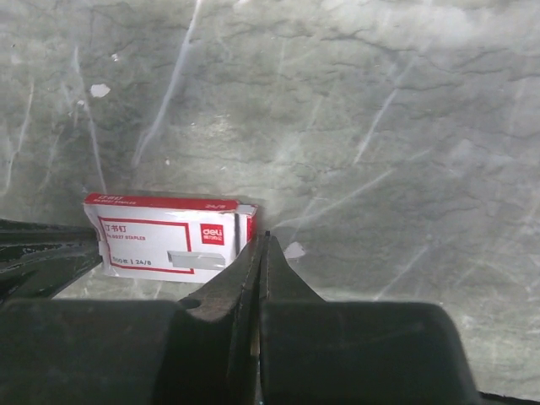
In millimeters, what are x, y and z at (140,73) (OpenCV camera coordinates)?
(-52, -49, 127)

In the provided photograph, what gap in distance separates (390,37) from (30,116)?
0.482ft

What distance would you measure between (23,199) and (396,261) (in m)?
0.180

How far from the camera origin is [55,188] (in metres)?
0.154

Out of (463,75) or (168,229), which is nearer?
(463,75)

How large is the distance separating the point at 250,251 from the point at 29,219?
0.122 metres

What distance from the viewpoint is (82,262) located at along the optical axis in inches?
5.77

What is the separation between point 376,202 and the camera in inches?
5.47

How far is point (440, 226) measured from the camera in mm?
140

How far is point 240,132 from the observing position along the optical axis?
0.132 m

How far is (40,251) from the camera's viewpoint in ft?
0.404

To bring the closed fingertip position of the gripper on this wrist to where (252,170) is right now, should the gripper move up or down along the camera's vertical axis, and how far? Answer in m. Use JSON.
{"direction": "up", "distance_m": 0.031}

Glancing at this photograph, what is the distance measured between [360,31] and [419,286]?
4.46 inches

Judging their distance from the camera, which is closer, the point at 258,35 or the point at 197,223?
the point at 258,35

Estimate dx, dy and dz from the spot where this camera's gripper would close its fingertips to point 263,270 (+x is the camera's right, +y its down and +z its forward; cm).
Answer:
(0.1, 0.3, -4.9)

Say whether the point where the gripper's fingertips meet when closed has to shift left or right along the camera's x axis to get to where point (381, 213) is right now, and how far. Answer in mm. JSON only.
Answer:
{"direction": "right", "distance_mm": 50}

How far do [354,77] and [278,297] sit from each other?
0.083 metres

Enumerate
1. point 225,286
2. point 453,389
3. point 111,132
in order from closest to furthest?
point 453,389 → point 225,286 → point 111,132

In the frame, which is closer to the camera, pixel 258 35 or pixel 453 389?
pixel 453 389

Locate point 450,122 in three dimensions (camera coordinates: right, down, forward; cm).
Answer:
(6.4, -2.9, 12.2)

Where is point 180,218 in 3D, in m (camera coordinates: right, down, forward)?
(-0.040, 0.007, 0.140)

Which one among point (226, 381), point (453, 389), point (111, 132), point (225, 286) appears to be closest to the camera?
point (453, 389)

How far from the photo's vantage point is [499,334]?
162 millimetres

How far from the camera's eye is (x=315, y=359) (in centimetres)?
3.0

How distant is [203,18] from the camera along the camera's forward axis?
11.6cm

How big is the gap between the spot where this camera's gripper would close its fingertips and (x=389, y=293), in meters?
0.065

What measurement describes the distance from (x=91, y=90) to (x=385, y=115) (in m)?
0.115
